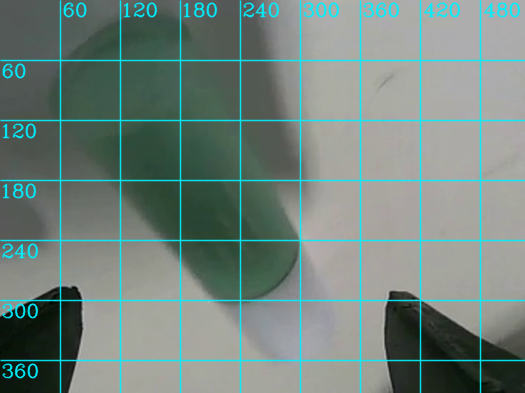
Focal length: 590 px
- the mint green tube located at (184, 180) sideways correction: Left 10 mm
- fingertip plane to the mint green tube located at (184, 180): 17 mm
